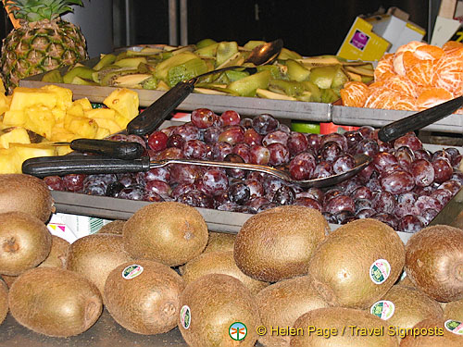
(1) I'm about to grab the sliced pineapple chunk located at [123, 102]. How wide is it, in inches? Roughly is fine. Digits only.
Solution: 1
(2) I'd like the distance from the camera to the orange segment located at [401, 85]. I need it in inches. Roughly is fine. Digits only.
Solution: 33
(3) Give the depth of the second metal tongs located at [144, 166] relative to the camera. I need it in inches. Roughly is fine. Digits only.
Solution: 27
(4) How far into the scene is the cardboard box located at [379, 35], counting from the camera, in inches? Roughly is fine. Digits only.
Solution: 54
